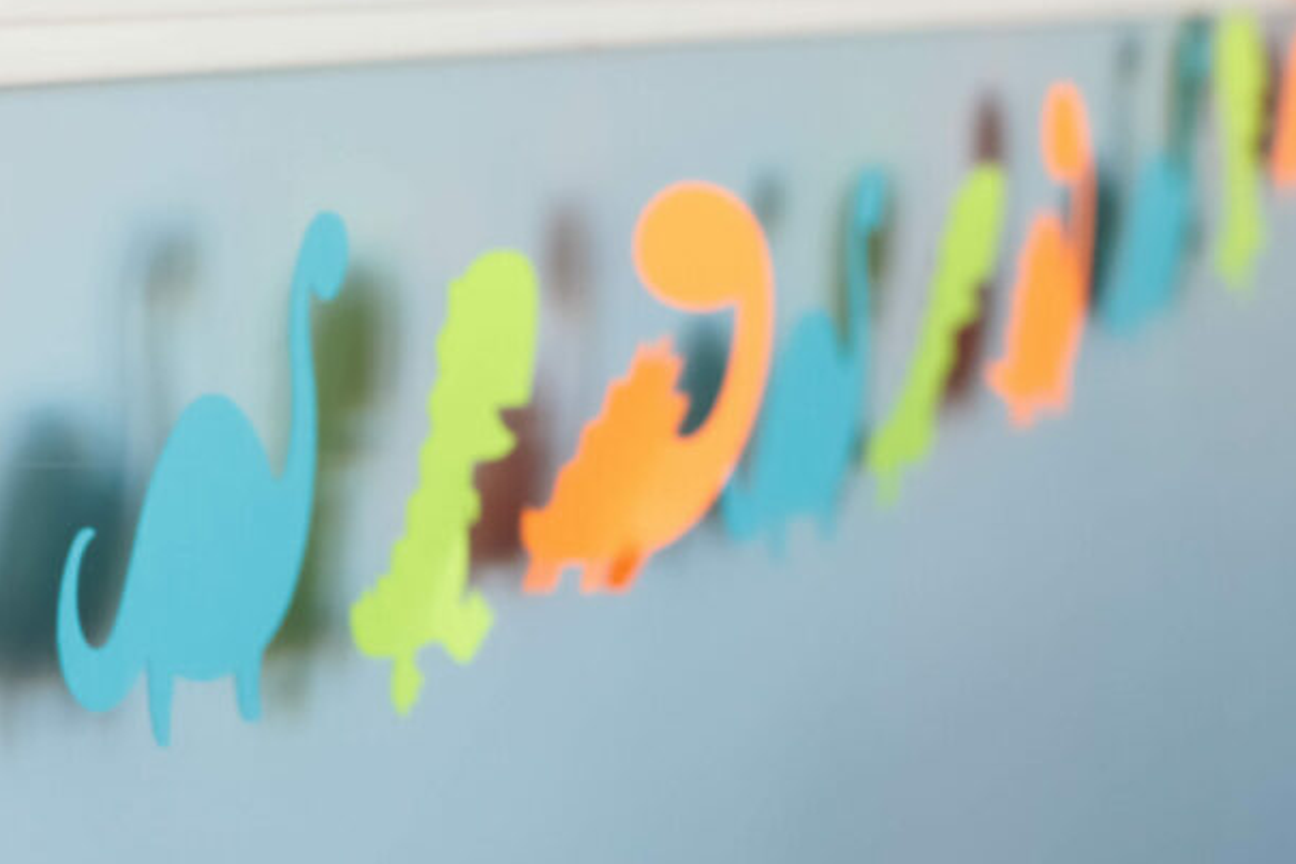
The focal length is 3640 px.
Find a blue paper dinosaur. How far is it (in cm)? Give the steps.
Position in the image: (213, 537)
Edges: (112, 708), (340, 219)
Span in the image = sqrt((340 - 112)**2 + (708 - 219)**2) = 540 px
Physical span ~ 11.2 cm
Depth = focal length * physical span / span in the image = 3640 * 11.2 / 540 = 75.5 cm
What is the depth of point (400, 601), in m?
0.816
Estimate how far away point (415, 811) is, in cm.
84.0
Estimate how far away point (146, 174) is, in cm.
73.4
